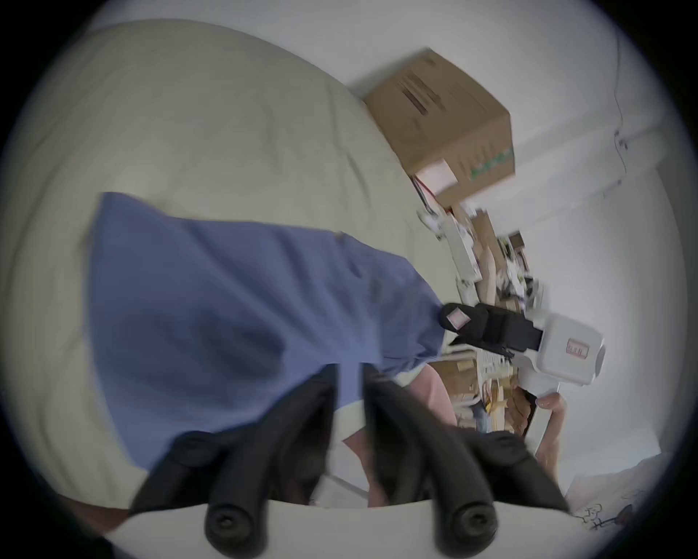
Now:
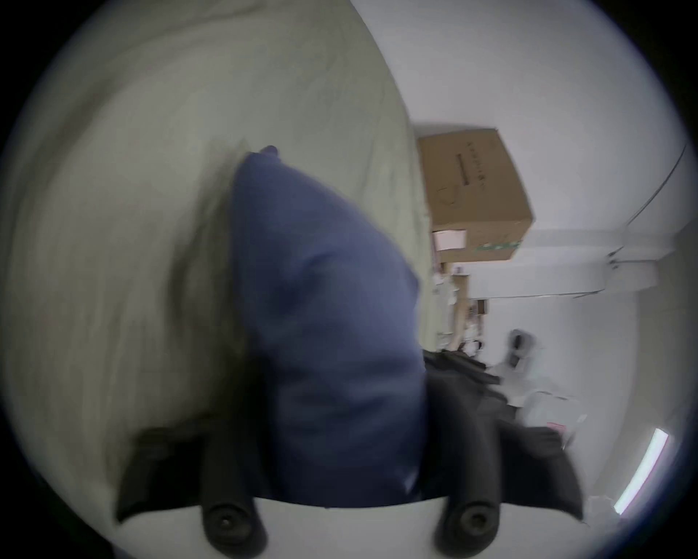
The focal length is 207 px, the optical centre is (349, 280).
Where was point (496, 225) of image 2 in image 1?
[473, 138]
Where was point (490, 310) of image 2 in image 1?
[526, 239]
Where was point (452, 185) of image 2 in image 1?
[411, 121]
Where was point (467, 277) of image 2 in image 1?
[485, 213]
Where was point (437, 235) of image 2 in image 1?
[420, 177]
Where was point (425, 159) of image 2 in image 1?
[376, 111]
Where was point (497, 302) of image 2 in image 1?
[530, 230]
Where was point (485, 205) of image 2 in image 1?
[451, 123]
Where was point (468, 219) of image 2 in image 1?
[440, 147]
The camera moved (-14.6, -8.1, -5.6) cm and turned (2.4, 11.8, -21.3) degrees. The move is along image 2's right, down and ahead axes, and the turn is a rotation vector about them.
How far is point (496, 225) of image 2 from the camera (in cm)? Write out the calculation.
In image 1: (473, 138)
Lens distortion: too large to triangulate
Estimated depth: about 73.0 cm
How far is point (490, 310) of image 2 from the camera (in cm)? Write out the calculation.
In image 1: (526, 239)
Lens distortion: too large to triangulate
Estimated depth: about 239.6 cm
